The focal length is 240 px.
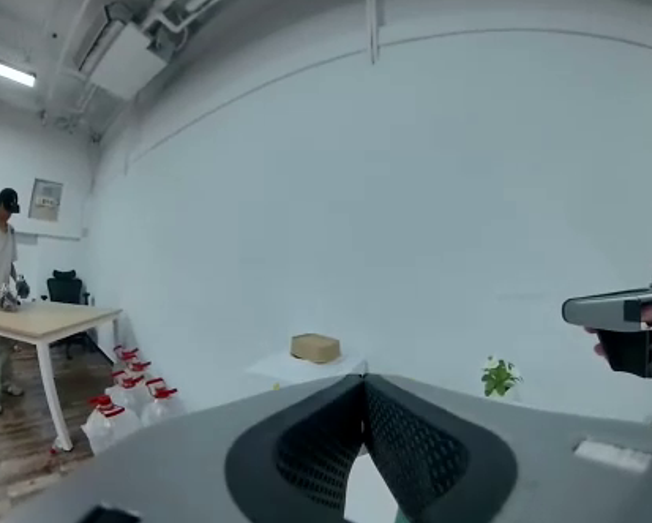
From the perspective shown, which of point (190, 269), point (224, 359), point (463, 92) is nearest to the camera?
point (463, 92)

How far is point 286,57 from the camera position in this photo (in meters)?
1.123

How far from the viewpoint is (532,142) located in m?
0.570

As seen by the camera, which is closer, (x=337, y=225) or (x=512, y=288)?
(x=512, y=288)

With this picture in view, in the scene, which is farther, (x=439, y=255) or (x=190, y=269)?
(x=190, y=269)

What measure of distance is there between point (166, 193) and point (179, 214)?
0.293 m

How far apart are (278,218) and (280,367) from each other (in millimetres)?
617

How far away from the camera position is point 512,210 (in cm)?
61.1

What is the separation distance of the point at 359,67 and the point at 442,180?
2.272 ft

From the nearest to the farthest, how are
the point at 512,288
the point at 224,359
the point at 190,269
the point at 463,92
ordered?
the point at 512,288 → the point at 463,92 → the point at 224,359 → the point at 190,269

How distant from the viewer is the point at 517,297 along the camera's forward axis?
59.7 centimetres

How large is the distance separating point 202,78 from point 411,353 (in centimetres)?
233.8

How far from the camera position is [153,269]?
5.207 ft

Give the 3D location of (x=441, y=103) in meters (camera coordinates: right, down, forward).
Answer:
(0.418, -0.600, 0.725)

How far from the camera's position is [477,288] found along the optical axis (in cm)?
65.9

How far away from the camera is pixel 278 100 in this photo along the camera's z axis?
1109 mm

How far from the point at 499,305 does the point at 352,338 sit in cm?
52.0

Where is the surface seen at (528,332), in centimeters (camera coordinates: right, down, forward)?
(62.2, 23.3, 57.3)

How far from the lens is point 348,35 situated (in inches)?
37.06

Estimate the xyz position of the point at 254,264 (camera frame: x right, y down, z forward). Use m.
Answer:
(-0.327, 0.015, 1.094)

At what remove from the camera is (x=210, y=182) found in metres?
1.305

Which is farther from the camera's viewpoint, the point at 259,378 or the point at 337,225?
the point at 337,225

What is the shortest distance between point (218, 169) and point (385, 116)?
0.961m
